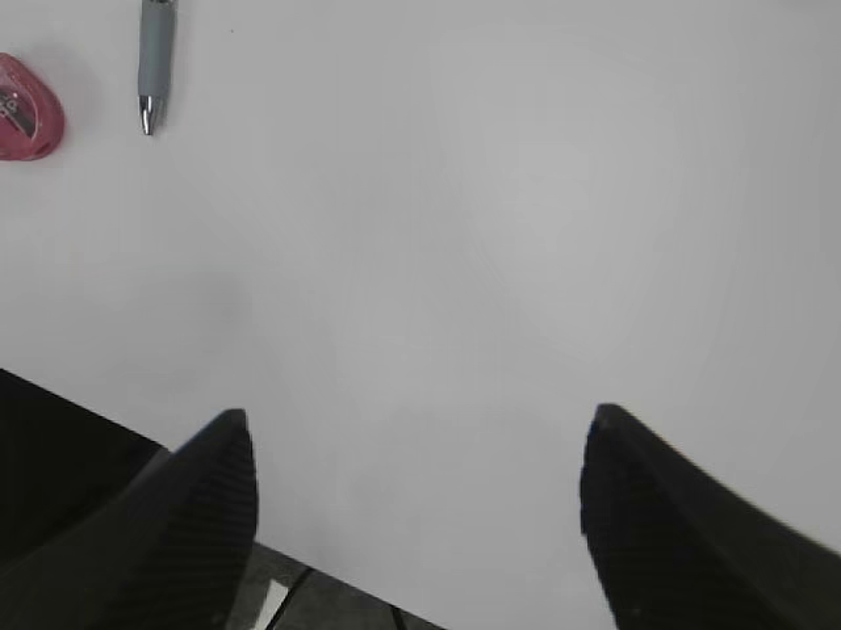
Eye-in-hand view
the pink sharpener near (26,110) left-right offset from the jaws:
left 15 centimeters
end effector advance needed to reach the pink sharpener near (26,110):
18 centimeters
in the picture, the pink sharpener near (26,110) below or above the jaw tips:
above
